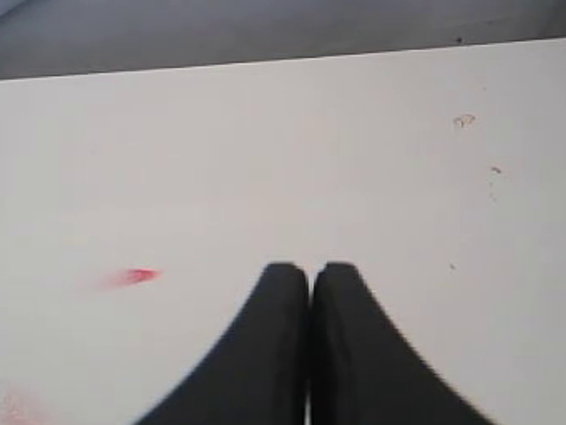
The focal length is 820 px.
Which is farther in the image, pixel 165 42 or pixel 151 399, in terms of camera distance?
pixel 165 42

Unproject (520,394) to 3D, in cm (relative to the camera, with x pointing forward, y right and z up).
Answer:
(38.4, 10.9, -8.3)

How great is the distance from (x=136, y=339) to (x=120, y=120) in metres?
0.265

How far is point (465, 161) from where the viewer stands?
0.551m

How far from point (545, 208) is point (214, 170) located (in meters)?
0.225

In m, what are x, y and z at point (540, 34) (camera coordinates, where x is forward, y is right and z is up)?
(1.019, 0.326, 0.226)

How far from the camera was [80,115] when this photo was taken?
67.8cm

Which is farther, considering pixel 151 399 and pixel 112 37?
pixel 112 37

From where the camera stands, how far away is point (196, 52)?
1.078 metres

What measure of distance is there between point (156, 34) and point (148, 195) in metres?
0.555

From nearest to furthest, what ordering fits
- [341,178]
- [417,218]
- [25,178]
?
[417,218] → [341,178] → [25,178]

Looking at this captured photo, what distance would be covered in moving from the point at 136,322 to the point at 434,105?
0.293 metres

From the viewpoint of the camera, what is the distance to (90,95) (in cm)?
71.0

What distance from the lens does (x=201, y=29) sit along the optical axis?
1058mm

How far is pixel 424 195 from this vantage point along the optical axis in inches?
20.64

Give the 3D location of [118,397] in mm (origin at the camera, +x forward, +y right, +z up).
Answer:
(414, -80, -90)

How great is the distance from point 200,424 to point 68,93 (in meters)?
0.679

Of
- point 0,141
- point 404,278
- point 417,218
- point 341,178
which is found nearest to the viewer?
point 404,278

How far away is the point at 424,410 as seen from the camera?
0.078 metres

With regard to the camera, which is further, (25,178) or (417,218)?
(25,178)

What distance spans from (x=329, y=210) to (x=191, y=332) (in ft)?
0.420

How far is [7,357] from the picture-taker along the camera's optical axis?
1.467ft

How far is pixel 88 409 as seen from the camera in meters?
0.410
